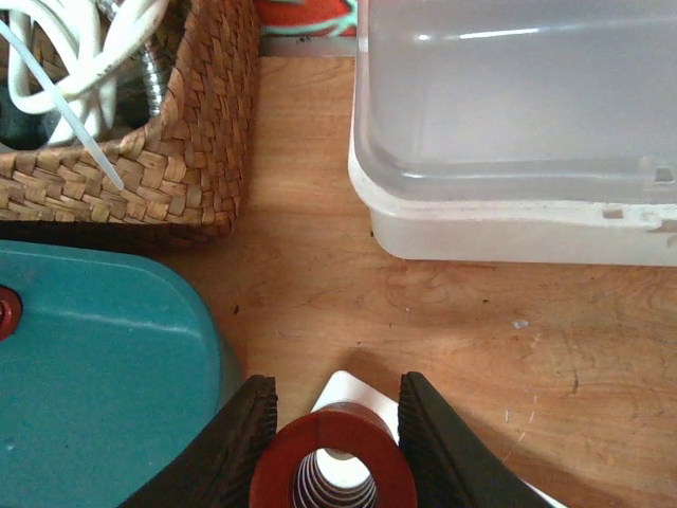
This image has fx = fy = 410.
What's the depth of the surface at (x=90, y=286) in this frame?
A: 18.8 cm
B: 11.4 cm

A

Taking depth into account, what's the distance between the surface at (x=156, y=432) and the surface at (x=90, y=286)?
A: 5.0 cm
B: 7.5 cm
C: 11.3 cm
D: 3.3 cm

B

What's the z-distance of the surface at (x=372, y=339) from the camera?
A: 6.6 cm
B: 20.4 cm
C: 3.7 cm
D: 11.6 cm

B

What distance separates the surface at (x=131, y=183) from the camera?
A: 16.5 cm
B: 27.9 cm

A

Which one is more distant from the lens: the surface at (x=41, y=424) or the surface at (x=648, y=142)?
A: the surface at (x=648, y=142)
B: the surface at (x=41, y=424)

B

